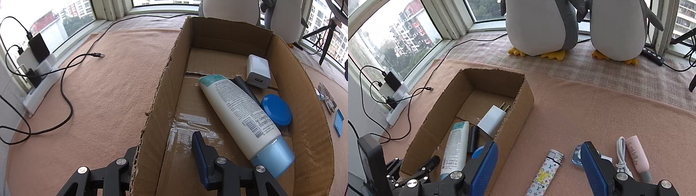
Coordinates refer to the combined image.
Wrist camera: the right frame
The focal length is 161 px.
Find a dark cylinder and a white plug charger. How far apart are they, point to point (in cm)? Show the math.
Dark cylinder: pixel (473, 139), depth ≈ 25.6 cm
White plug charger: pixel (492, 120), depth ≈ 25.2 cm
Gap in the image plane ≈ 5.1 cm
Depth gap = 25.6 - 25.2 = 0.4 cm
Straight-line distance = √(gap in the image plane² + depth gap²) = √(5.1² + 0.4²) = 5.1 cm
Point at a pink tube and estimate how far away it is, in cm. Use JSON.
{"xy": [638, 153], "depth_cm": 18.1}
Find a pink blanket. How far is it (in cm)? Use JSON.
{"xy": [590, 109], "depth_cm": 26.1}
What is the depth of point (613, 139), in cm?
22.1
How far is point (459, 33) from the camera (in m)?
0.580
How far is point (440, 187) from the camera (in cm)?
6.1
